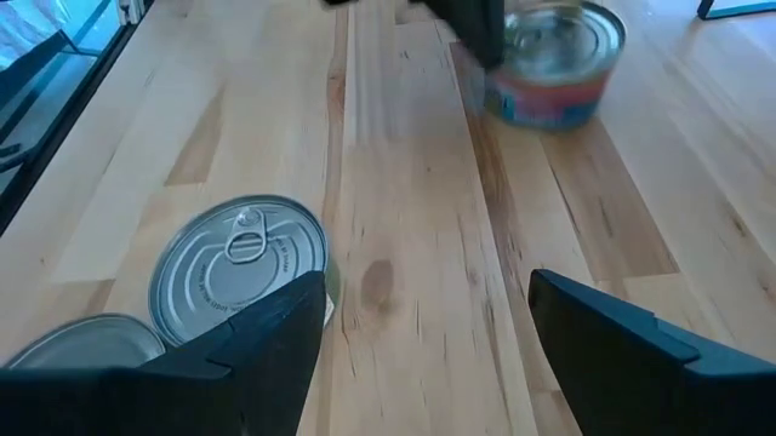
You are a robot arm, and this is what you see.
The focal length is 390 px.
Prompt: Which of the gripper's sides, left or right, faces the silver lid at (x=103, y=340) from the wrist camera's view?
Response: left

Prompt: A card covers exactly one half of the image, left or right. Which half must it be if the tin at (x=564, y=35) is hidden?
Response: right

